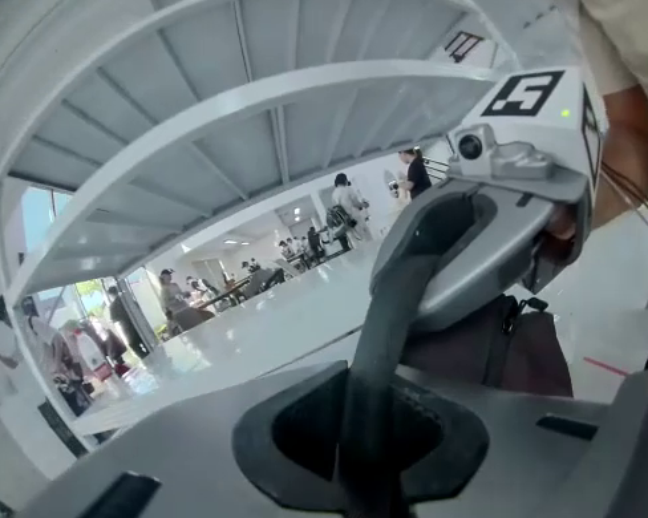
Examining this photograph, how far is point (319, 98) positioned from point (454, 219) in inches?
16.62

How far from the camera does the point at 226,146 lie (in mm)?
408

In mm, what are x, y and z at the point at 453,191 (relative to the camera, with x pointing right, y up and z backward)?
(86, 46, -115)

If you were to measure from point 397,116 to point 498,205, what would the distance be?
0.699m

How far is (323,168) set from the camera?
842 millimetres

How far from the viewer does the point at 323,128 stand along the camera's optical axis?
0.519 metres

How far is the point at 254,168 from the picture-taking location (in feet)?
1.936

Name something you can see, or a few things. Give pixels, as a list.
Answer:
- dark shoulder strap [385, 328]

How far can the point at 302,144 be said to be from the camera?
0.572 m

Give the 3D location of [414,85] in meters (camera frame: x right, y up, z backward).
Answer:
(0.224, 0.461, -0.400)

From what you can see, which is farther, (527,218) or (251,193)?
(251,193)

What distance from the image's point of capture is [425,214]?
0.390 ft

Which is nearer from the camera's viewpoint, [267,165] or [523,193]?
[523,193]

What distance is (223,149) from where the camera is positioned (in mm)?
413

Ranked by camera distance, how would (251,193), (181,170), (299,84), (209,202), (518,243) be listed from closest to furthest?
1. (518,243)
2. (299,84)
3. (181,170)
4. (209,202)
5. (251,193)

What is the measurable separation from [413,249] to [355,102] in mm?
506

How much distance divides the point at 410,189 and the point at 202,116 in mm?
2057

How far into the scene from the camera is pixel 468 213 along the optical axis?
107 mm
